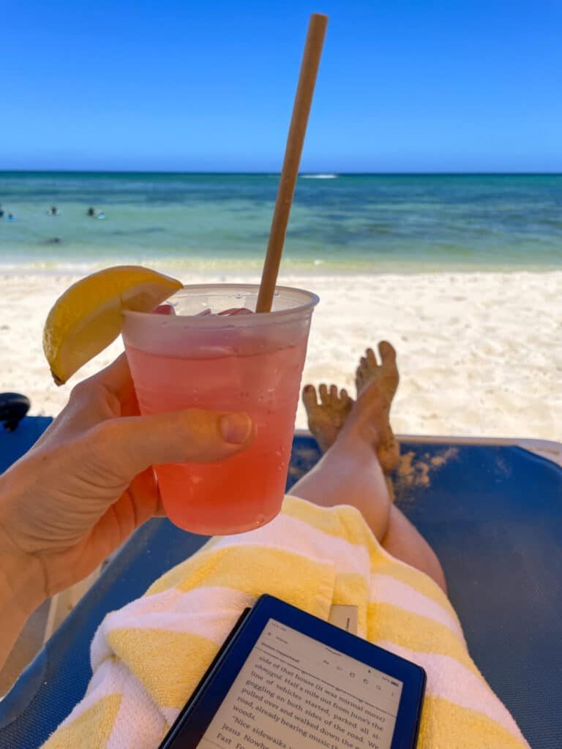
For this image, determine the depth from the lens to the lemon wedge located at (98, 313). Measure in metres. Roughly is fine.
The lemon wedge located at (98, 313) sits about 0.34m away.
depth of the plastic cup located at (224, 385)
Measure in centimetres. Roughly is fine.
About 35cm.
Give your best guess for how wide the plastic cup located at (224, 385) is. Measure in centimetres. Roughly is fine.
It measures about 7cm.
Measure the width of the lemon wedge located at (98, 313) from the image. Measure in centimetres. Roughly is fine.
Somewhere near 3cm.
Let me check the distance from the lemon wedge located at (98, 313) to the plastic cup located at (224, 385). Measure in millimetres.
Just about 61mm.
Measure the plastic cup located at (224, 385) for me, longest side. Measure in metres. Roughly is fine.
I'd put the plastic cup located at (224, 385) at 0.11m.
